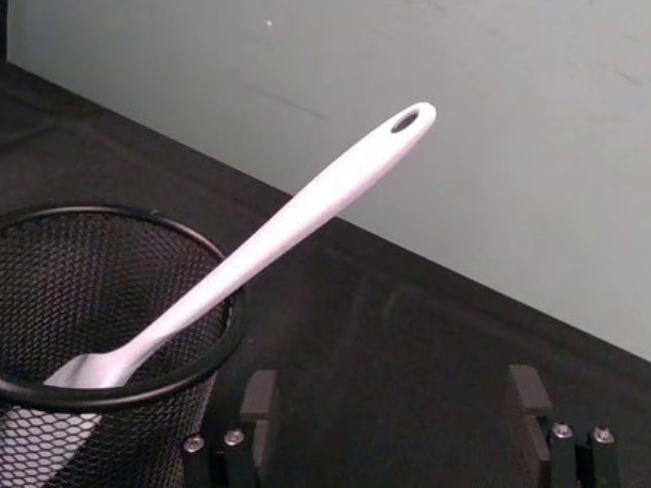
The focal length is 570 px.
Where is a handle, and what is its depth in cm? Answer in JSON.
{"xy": [352, 174], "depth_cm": 18.3}
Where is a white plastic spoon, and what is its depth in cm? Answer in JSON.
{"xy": [22, 471], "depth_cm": 15.2}
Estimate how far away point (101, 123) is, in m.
0.450
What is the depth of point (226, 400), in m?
0.282
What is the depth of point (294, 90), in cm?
75.9
